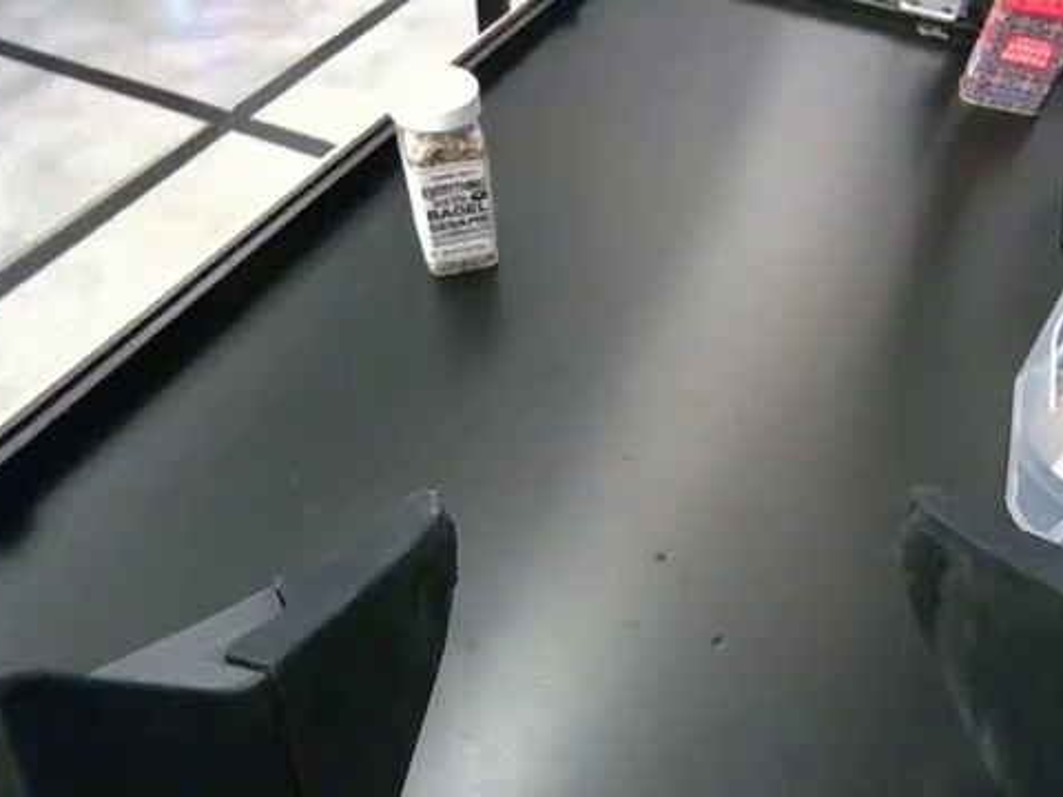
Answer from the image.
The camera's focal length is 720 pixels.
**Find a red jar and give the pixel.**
x=1026, y=52

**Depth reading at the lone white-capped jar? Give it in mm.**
379 mm.

